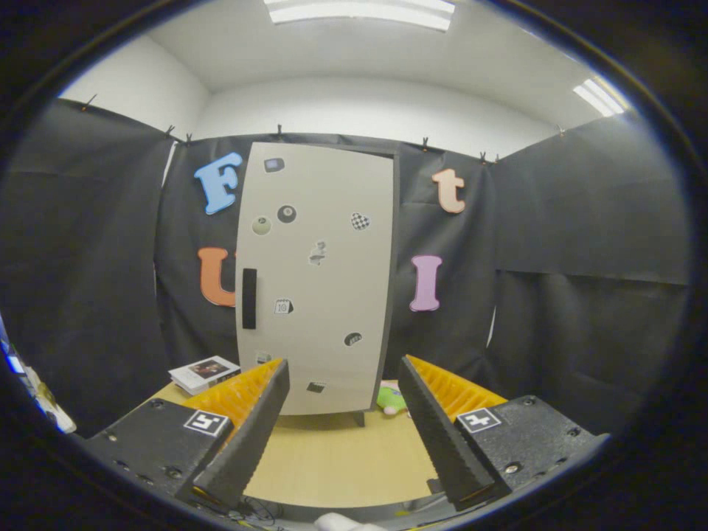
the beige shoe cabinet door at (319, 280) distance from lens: 55.4 cm
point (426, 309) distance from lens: 115.1 cm
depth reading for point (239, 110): 114.1 cm
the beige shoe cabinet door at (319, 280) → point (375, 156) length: 39.5 cm
